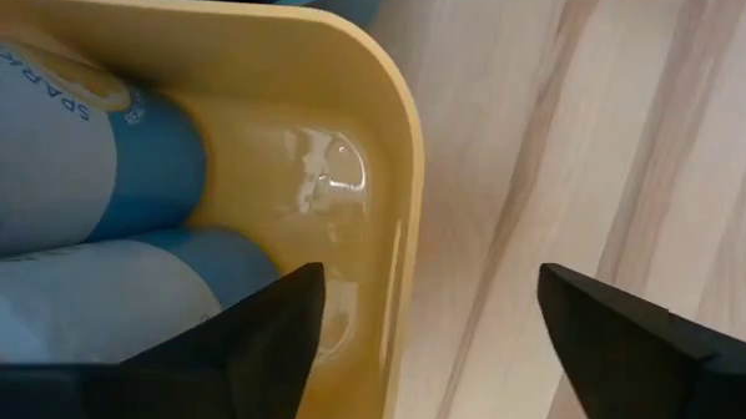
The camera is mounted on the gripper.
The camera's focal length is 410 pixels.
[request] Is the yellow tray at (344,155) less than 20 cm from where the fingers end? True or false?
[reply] True
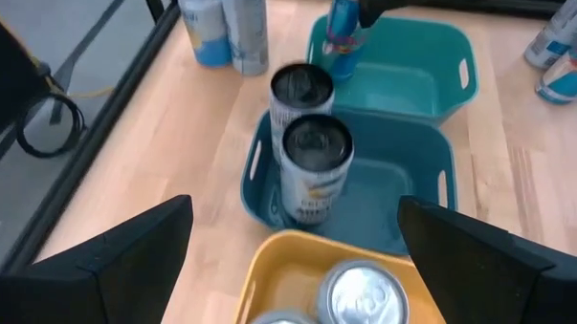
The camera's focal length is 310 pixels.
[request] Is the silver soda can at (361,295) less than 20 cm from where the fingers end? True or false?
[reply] True
